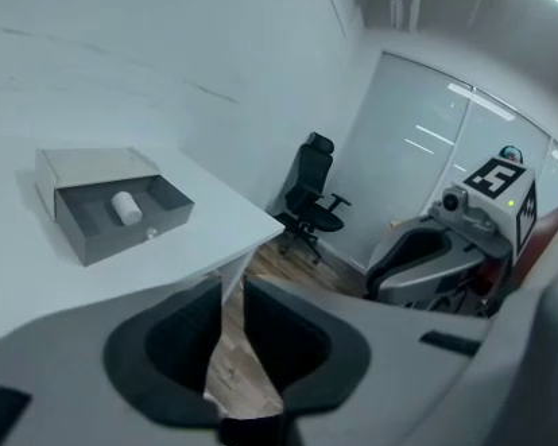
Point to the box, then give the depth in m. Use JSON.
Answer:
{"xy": [88, 167], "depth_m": 0.264}

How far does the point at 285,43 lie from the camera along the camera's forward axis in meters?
0.949

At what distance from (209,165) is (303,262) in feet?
4.780

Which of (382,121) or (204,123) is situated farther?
(382,121)

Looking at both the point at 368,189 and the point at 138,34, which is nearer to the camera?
the point at 138,34

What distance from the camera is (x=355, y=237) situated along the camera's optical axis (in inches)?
99.56

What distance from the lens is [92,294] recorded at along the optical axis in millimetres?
192

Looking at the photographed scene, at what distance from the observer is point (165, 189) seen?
40.6cm

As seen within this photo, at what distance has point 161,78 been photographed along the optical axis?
1.718 feet

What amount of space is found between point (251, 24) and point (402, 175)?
7.065ft

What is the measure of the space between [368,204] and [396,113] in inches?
42.67

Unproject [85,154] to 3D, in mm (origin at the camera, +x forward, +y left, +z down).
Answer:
(284, 398, -127)

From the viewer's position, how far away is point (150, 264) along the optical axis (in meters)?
0.285

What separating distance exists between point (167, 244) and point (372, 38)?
307.6cm

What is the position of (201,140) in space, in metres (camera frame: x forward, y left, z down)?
(0.885, 0.374, -0.401)

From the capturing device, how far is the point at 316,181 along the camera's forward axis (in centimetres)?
231.7

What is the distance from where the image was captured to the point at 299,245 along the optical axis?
2.387 meters

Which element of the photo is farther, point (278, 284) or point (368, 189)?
point (368, 189)
